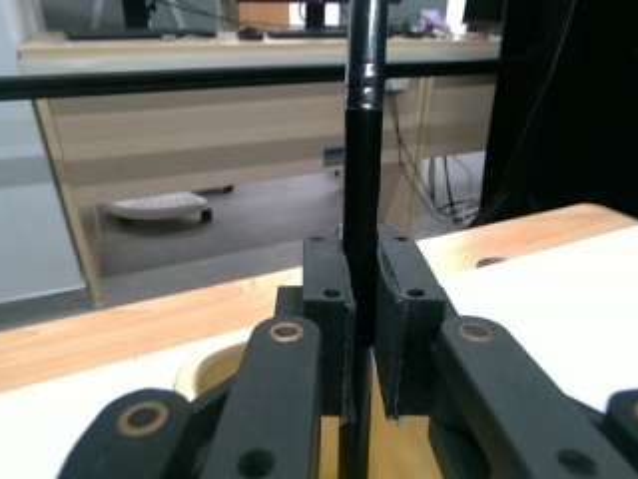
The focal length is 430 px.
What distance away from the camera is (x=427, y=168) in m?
1.744

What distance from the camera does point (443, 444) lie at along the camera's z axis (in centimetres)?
7.1

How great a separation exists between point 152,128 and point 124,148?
0.320ft

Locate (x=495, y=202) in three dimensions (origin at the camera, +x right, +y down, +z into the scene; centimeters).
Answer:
(60.7, -12.7, 150.0)

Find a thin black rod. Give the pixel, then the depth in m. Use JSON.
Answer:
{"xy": [363, 180], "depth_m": 0.094}

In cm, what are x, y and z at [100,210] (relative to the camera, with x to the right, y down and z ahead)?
(-98.3, -13.0, 192.1)

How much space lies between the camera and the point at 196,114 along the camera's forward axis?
4.143 ft

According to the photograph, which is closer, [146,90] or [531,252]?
[531,252]

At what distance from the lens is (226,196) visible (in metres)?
2.161

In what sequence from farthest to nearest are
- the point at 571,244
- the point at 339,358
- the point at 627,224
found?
the point at 627,224, the point at 571,244, the point at 339,358

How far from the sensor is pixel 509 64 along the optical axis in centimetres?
126.1

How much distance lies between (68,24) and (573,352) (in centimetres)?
199.7

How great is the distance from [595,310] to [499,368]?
348 mm

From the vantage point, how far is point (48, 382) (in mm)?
273

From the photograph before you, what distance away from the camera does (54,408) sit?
254 mm

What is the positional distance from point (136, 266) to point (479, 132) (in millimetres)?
1423

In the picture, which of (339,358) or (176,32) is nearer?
(339,358)

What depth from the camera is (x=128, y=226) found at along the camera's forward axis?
1855 mm
